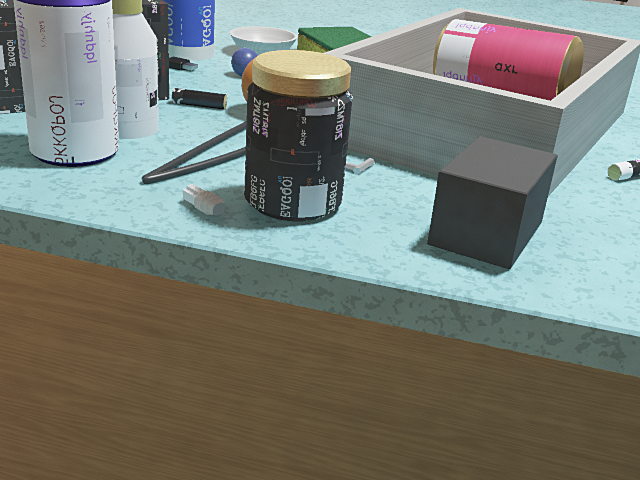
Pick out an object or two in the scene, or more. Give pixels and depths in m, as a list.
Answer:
- plug [204,200]: 0.507 m

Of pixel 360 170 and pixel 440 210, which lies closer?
pixel 440 210

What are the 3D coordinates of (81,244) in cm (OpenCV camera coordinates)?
(-15.6, 0.3, 49.7)

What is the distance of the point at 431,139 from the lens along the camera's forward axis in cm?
59.7

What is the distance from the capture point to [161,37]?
0.693 meters

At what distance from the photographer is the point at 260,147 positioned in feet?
1.616

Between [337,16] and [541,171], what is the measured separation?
716 mm

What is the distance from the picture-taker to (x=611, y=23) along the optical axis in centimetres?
125.2

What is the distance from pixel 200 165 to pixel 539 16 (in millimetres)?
878

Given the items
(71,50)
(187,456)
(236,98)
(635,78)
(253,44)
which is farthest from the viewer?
(187,456)

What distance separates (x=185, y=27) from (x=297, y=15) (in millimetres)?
318

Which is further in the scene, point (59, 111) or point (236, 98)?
point (236, 98)

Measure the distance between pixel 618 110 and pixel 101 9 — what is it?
0.513m

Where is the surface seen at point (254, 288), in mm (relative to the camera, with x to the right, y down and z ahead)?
(-41, 30, 477)

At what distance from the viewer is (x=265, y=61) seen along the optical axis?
1.595 ft

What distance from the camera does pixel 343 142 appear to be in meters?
0.501

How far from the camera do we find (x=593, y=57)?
0.786m

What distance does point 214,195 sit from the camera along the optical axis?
20.17 inches
